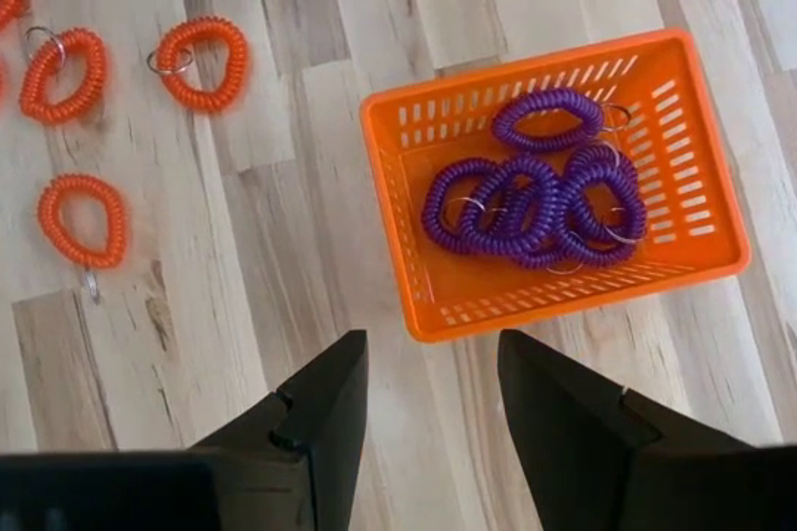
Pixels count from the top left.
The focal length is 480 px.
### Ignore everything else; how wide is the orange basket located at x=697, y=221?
15.3 cm

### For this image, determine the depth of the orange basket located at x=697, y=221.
22.7 cm

